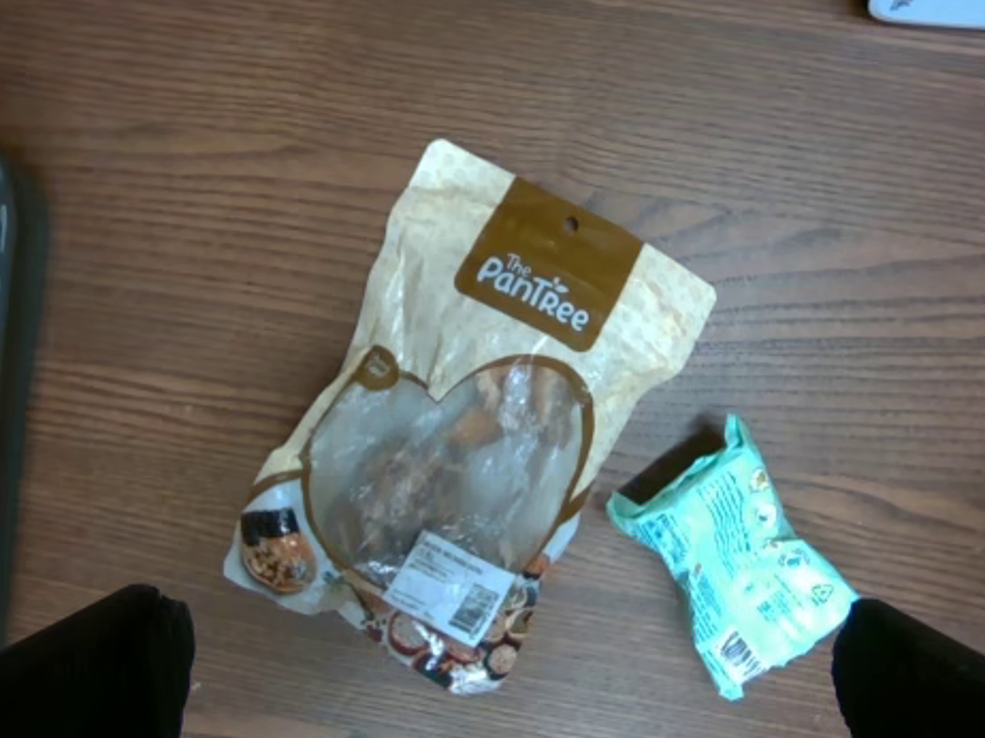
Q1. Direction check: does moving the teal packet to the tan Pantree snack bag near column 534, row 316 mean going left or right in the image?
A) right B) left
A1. B

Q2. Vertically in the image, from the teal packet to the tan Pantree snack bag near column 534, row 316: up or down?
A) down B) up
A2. B

